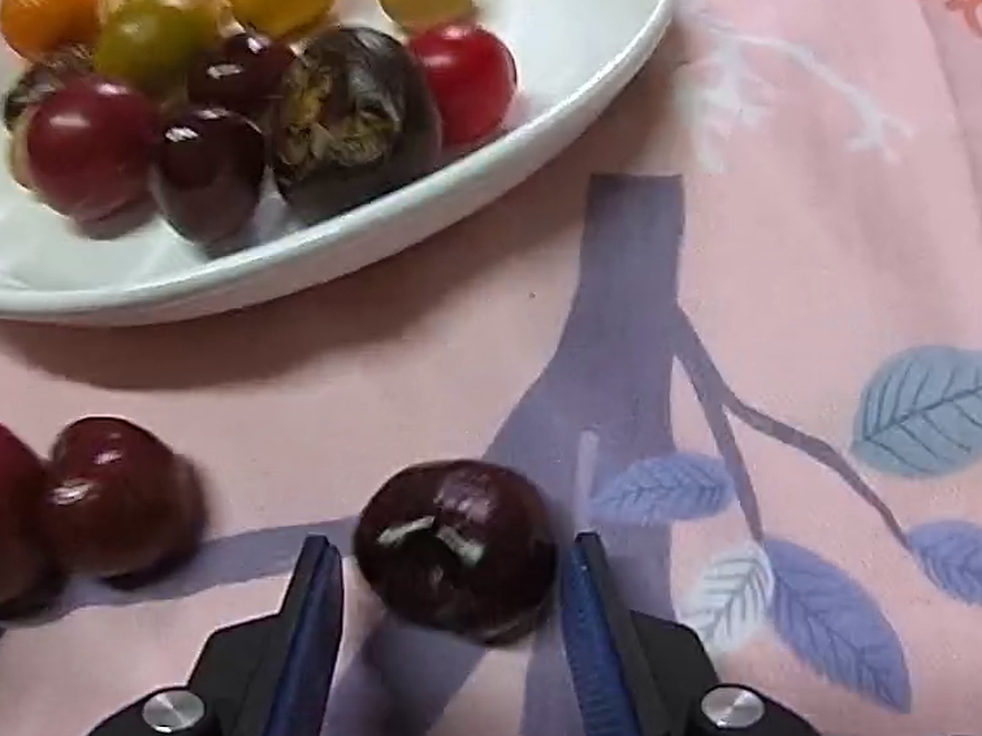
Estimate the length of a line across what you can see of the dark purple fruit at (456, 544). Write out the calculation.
True span ≈ 2.8 cm
Edges: (436, 626), (477, 462)
Span in the image = sqrt((477 - 436)^2 + (626 - 462)^2) = 169 px
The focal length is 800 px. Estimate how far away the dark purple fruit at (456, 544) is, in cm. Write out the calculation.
Depth = focal length * true span / span in the image = 800 * 2.8 / 169 = 13.3 cm
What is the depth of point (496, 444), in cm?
14.9
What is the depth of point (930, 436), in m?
0.130
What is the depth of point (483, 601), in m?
0.122
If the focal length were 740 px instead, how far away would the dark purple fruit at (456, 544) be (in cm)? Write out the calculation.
Depth = focal length * true span / span in the image = 740 * 2.8 / 169 = 12.3 cm
